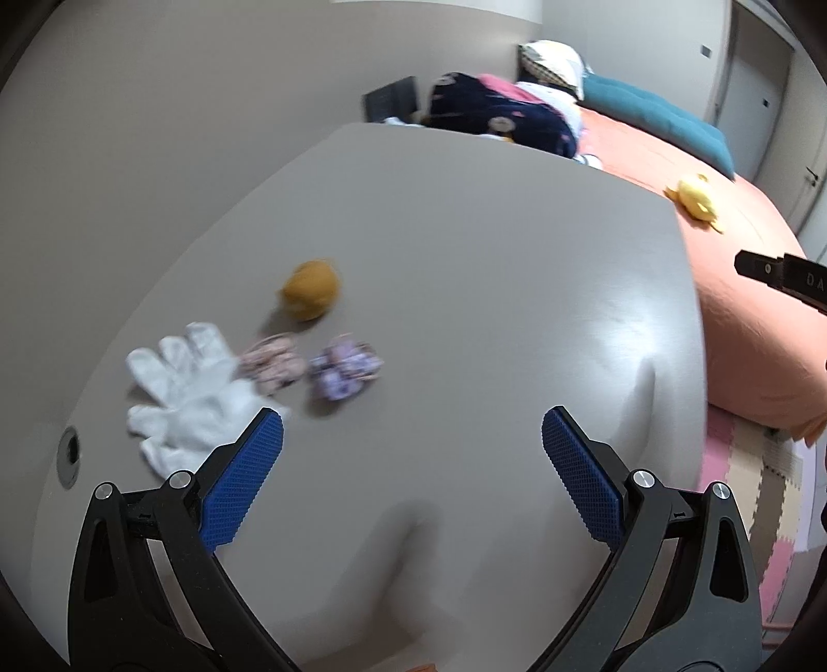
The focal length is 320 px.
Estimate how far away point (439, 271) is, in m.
0.234
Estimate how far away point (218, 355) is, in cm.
19.7
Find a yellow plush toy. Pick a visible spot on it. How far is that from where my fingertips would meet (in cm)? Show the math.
Where the fingertips would meet: pixel (415, 413), depth ~ 13.1 cm
Yellow plush toy: pixel (311, 290), depth ~ 19.4 cm
Forward = object depth - fingertip depth = 19.4 - 13.1 = 6.3 cm
Right of the fingertips ~ -6.6 cm
Down from the fingertips ~ -6.0 cm
Straight-line distance = sqrt(forward**2 + right**2 + down**2) = sqrt(6.3**2 + (-6.6)**2 + (-6.0)**2) = 10.9 cm
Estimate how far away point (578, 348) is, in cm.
19.1
